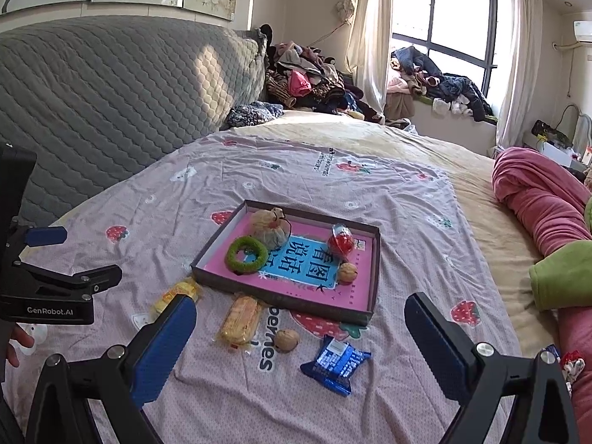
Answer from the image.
Measure the width of the orange snack pack at (241,319) from the image.
4.7 centimeters
What is the depth value of the dark box tray at (281,298)?
37.6 centimeters
Say which is more distant from the camera: the blue packet at (335,363) or the orange snack pack at (241,319).
The orange snack pack
